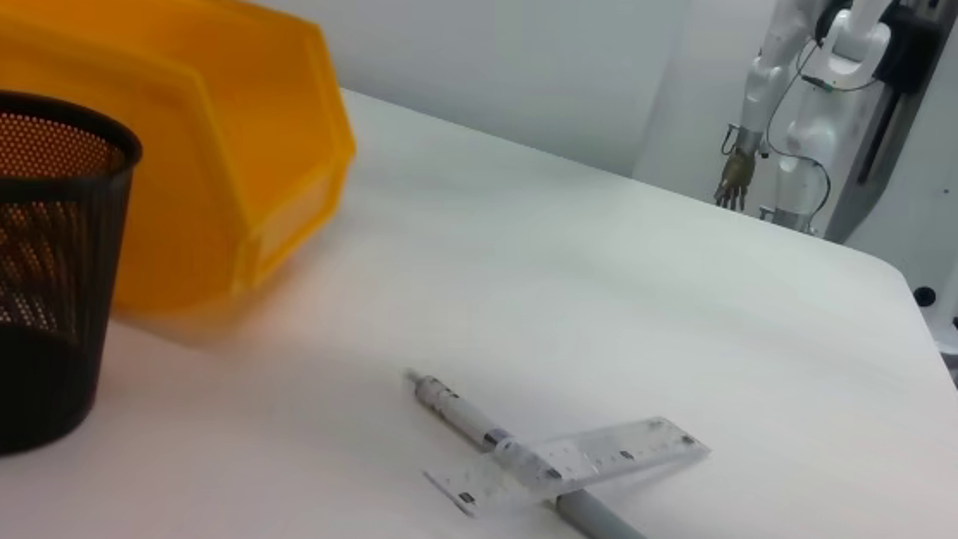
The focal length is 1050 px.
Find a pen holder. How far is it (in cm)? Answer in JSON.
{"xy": [31, 284], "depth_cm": 34.3}
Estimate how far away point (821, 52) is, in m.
1.936
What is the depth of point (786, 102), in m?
2.338
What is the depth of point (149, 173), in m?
0.435
